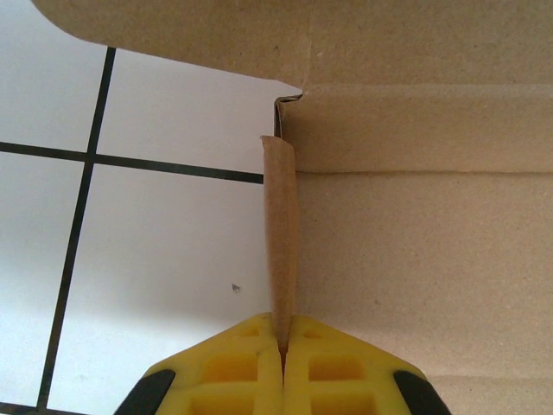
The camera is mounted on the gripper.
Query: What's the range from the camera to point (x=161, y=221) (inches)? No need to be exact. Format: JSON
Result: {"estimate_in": 5}
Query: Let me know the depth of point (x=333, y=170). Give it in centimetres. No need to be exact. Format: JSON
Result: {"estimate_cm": 13}
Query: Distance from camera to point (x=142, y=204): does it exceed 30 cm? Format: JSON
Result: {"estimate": false}
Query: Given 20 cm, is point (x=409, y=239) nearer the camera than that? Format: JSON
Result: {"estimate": true}
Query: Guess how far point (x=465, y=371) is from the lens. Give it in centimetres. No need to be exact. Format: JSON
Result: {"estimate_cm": 12}
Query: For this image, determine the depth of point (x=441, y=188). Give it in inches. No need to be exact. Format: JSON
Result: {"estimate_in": 5}
